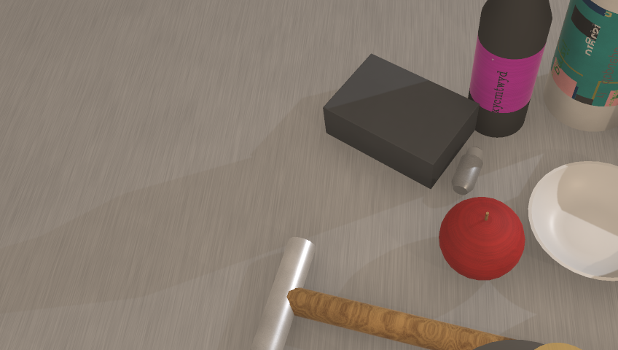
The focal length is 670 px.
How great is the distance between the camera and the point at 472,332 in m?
0.549

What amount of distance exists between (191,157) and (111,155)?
0.088 meters

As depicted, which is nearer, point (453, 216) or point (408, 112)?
point (453, 216)

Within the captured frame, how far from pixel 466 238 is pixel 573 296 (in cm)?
11.5

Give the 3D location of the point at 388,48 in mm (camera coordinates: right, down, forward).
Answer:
(91, -144, 762)

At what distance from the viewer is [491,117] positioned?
65.7cm

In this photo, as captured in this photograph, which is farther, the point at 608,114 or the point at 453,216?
the point at 608,114

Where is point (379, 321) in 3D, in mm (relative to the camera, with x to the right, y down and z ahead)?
(59, 123, 560)

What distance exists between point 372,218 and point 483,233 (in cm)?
12.4

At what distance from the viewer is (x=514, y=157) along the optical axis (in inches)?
26.19

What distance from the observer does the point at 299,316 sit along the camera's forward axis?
1.909ft

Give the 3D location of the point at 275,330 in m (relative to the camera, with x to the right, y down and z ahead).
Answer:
(-0.029, 0.131, 0.564)

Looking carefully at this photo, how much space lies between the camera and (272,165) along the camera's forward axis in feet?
2.259

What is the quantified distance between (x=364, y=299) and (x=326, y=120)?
18.9cm

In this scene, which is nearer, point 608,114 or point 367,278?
point 367,278

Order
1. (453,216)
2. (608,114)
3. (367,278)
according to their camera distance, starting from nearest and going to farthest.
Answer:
(453,216) → (367,278) → (608,114)

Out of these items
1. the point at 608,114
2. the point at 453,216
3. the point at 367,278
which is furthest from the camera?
the point at 608,114

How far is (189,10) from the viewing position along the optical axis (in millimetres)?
830

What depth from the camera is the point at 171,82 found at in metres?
0.767

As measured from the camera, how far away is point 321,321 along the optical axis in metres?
0.576

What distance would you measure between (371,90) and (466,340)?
0.263 meters

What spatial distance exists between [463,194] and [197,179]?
0.268m

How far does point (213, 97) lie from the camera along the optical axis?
74.8 centimetres
